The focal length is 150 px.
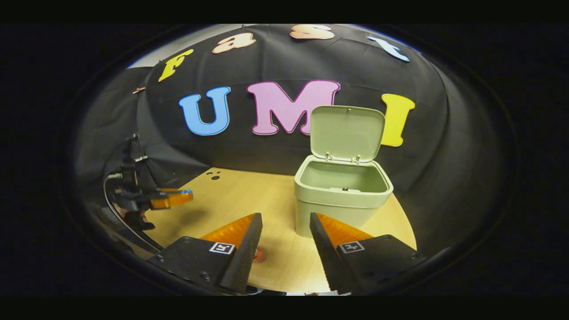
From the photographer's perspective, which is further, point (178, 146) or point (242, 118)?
point (178, 146)

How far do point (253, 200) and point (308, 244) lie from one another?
13.47 inches

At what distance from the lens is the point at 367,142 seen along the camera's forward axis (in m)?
0.33

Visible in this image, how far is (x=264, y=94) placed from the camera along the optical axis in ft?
1.61

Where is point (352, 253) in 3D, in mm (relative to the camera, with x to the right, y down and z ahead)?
(41, 62, 62)

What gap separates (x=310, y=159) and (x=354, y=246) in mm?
333

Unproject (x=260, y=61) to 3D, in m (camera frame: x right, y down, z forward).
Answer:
(-0.096, -0.453, 0.401)

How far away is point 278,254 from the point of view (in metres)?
0.33

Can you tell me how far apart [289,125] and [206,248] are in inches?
22.00

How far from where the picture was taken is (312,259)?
308 millimetres

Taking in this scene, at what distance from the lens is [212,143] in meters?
0.71

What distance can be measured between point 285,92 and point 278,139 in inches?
9.46

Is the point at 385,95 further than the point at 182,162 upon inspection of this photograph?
No

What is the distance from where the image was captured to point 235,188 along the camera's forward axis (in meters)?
0.72

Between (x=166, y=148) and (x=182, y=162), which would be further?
(x=182, y=162)

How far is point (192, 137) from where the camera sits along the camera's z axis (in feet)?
2.27

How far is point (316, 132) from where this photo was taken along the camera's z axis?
1.197 feet

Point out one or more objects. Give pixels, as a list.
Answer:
- pop can (258, 254)
